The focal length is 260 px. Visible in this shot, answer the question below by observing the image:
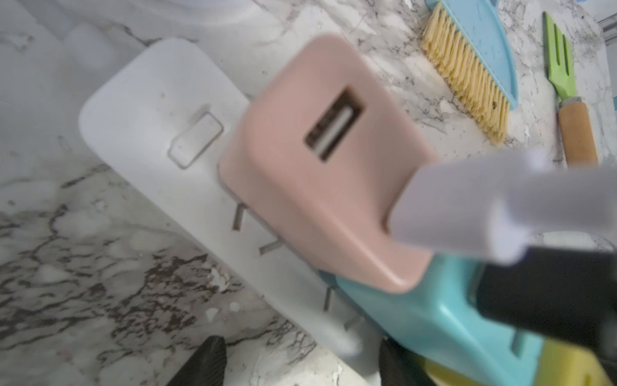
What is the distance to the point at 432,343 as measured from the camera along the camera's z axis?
0.072 meters

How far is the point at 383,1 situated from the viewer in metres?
0.164

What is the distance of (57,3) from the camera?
8.0cm

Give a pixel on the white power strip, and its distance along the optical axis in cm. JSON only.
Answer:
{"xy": [150, 118], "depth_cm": 9.0}

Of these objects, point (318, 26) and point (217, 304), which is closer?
point (217, 304)

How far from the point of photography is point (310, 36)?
0.433 ft

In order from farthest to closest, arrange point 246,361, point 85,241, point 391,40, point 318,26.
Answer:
point 391,40 > point 318,26 > point 246,361 > point 85,241

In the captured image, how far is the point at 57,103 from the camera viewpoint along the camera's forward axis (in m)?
0.078

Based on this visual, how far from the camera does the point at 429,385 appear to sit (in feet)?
0.226

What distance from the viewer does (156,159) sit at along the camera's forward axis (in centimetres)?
9.0

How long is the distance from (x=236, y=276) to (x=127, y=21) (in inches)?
3.71

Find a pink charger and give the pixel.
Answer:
[310,166]

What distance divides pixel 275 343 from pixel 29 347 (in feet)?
0.251

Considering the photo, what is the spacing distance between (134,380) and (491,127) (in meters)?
0.259

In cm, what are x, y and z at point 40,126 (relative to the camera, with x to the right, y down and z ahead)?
(-8.1, -1.9, 7.5)

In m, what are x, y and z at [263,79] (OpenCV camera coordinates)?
(-0.020, -0.047, 0.116)

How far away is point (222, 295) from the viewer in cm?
9.7

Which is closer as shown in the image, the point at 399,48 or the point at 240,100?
the point at 240,100

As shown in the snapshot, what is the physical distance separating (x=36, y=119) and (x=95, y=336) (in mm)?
64
